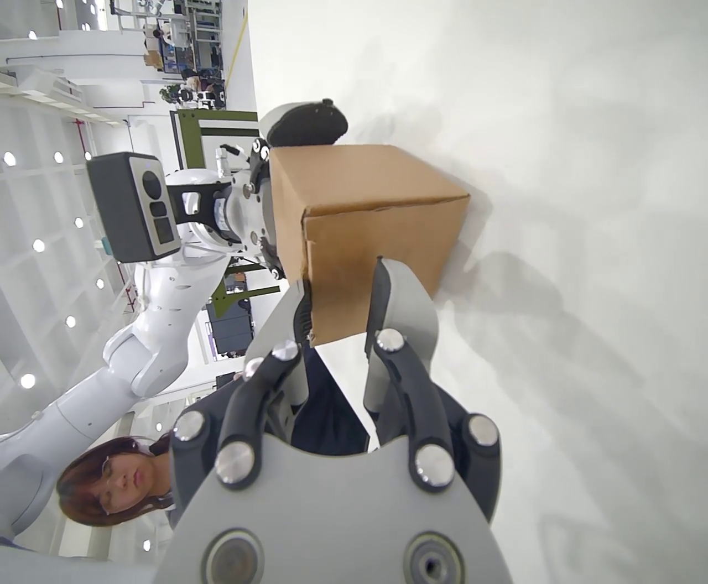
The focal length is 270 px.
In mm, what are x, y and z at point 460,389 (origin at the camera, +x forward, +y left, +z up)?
(166, -74, -71)

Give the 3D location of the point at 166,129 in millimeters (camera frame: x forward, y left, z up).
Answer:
(5329, 3727, 3145)

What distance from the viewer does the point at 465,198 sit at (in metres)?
0.126

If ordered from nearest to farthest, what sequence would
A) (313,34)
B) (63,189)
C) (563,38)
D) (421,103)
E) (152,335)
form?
(563,38) < (421,103) < (313,34) < (152,335) < (63,189)

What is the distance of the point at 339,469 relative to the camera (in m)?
0.056

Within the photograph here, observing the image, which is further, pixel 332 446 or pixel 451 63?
pixel 332 446

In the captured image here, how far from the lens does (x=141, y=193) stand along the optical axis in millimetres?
158

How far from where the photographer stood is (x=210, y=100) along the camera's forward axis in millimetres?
4270

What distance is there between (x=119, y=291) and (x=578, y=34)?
7.398 meters

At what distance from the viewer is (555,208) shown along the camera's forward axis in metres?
0.097

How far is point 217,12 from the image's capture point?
3761mm

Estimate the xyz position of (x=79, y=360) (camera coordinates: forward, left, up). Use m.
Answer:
(4.245, 4.515, -1.381)

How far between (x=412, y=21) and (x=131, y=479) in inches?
38.83

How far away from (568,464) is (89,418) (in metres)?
0.576

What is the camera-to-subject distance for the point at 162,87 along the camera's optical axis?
4.761 m

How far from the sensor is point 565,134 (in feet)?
0.291

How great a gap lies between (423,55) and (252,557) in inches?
8.09

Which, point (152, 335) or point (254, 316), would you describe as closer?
point (152, 335)

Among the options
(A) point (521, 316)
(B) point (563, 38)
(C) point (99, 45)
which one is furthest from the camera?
(C) point (99, 45)

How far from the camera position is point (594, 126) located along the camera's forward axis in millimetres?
80

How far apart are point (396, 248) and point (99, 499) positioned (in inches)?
35.90

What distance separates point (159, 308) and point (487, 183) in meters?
0.403

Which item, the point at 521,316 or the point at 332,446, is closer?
the point at 521,316
